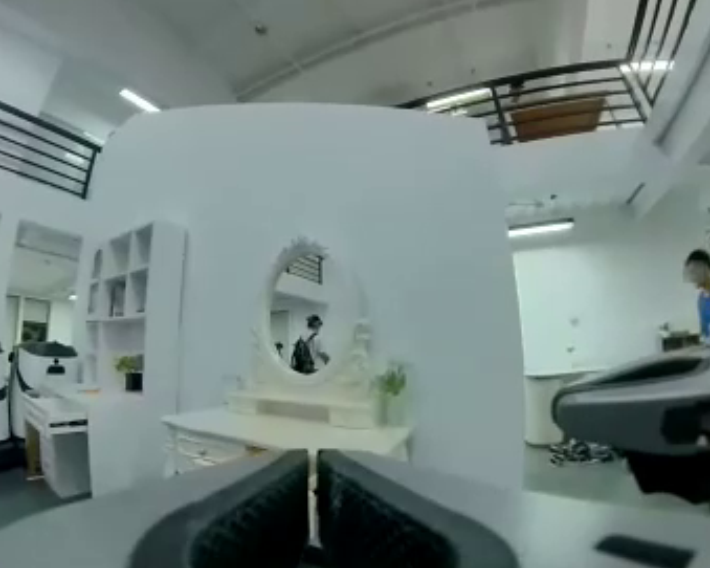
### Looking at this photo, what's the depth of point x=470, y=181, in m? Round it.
1.30 metres.

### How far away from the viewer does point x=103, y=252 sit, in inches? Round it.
Roughly 79 inches from the viewpoint.

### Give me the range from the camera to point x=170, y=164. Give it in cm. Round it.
Its depth is about 224 centimetres.

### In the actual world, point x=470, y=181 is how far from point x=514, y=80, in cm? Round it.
About 259 centimetres.

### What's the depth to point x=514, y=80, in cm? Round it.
Depth: 287 centimetres.

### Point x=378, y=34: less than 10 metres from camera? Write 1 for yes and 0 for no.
1

